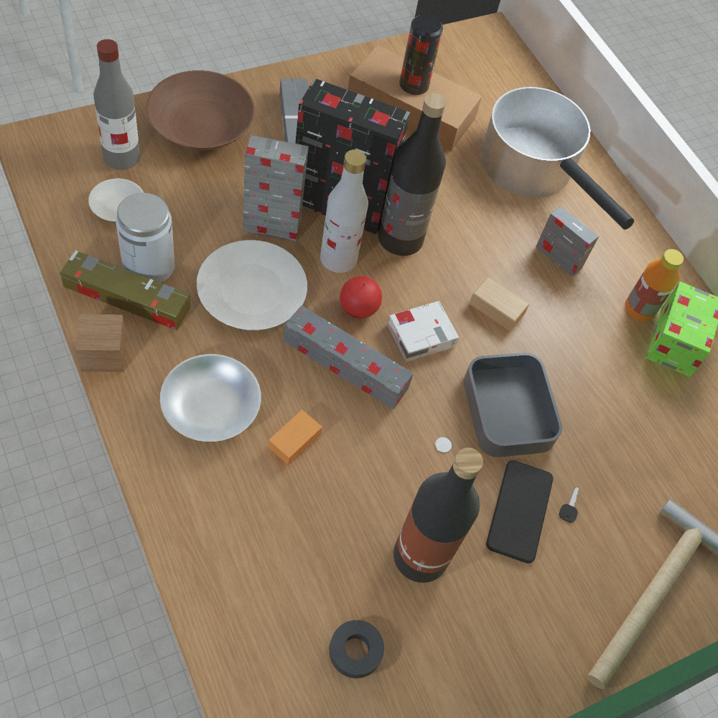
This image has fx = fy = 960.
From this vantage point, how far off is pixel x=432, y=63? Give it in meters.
About 1.62 metres
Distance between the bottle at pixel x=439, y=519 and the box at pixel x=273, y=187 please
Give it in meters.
About 0.60 metres
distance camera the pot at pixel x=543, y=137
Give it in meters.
About 1.73 metres
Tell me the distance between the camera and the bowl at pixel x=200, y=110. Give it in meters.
About 1.66 metres
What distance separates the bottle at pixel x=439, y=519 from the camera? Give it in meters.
About 1.11 metres
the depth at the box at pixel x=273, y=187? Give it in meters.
About 1.44 metres
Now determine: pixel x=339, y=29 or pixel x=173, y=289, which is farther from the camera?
Pixel x=339, y=29
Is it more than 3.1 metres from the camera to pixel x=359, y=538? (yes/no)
No
